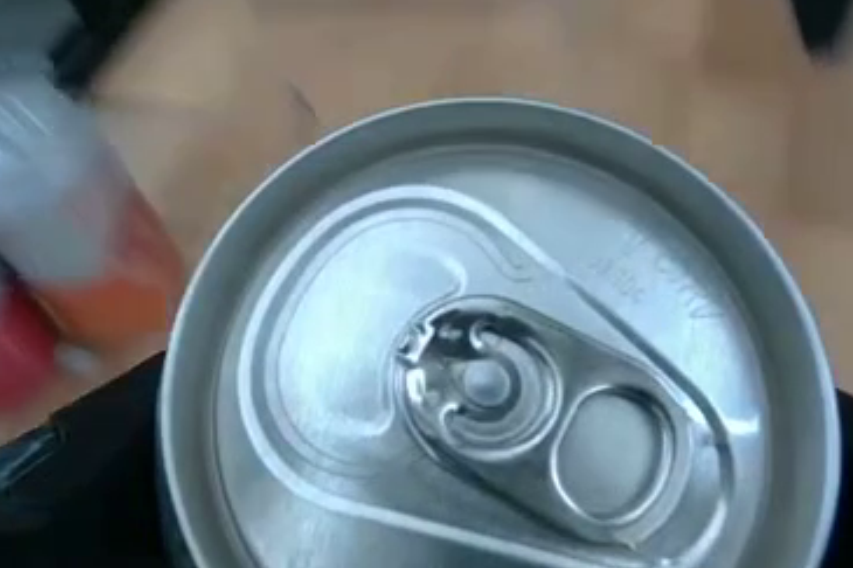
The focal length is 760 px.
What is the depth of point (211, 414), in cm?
7.9
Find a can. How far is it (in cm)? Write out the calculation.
Location: (501, 440)
Edges: (167, 372), (828, 372)
Span in the image = 828 - 167 = 661 px
Real span: about 6.8 cm
Depth = focal length * real span / span in the image = 760 * 6.8 / 661 = 7.8 cm
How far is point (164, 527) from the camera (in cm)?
7.8
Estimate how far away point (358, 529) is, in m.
0.075
